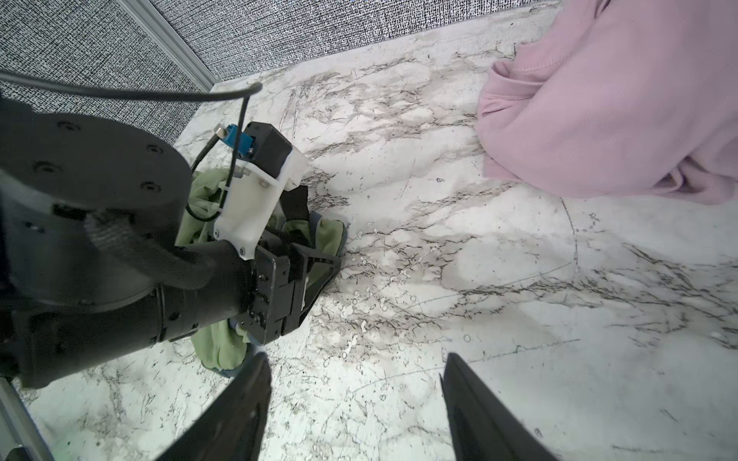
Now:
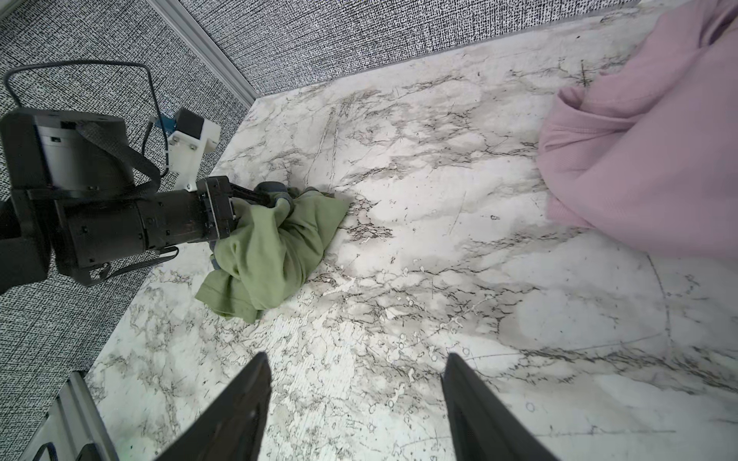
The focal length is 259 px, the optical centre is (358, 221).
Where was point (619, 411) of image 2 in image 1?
[537, 329]
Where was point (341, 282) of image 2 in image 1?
hidden
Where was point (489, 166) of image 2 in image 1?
[436, 136]
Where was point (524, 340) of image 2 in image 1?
[463, 282]
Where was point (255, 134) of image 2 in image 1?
[213, 118]
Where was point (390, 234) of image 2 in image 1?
[346, 202]
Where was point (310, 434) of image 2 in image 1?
hidden
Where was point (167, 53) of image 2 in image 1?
[112, 28]
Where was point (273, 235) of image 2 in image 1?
moved
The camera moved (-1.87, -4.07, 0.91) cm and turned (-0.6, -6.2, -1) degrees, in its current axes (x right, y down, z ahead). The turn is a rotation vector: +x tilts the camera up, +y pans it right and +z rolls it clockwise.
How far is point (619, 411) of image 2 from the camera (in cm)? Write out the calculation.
Match in image 1: (537, 329)
Lens distortion: small, but non-square pixels can throw off triangulation
Depth by eye: about 17.2 cm
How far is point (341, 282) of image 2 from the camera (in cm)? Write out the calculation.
Match in image 1: hidden, so can't triangulate
Depth by eye: about 32.2 cm
